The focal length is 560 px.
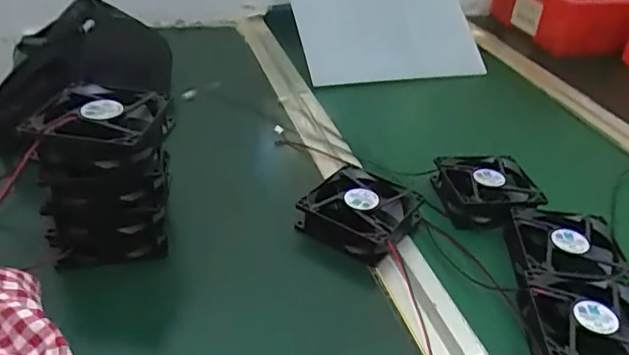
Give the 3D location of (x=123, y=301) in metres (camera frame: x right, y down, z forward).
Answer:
(-0.147, 0.096, 0.435)

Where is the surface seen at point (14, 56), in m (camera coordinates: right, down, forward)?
(-0.406, -0.164, 0.769)

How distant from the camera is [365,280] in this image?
0.447m

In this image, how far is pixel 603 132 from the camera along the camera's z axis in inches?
24.66

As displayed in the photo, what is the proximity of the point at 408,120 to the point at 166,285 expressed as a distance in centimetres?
44.9

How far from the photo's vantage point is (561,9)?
2.614 ft

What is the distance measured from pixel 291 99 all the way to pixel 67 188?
0.330 meters

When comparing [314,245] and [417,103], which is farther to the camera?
[417,103]

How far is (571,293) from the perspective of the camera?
0.393 m

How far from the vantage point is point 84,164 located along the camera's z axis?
0.377 metres

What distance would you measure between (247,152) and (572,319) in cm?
38.4

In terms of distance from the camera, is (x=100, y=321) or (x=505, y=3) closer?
(x=100, y=321)

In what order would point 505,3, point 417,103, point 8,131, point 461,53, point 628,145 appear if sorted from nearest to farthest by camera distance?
point 8,131 < point 628,145 < point 417,103 < point 505,3 < point 461,53

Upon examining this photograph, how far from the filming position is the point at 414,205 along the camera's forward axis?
0.459 metres

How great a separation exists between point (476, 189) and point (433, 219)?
0.053 meters

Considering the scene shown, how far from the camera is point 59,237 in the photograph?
0.401 metres

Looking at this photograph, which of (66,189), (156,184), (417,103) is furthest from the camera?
(417,103)

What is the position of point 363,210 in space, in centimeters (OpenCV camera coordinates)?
(4.0, 2.7, 45.1)

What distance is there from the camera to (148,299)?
43.8cm

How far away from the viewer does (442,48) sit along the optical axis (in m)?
1.228

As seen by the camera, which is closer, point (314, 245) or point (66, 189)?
point (66, 189)

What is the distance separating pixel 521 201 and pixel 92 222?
0.341 m
